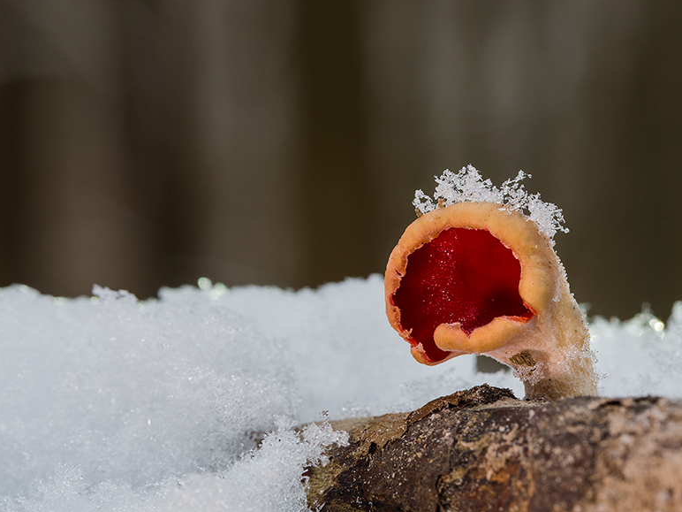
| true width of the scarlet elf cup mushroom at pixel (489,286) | 2.3 centimeters |
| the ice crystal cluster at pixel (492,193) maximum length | 1.7 centimeters |
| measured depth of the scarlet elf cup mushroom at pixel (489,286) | 11.2 centimeters |
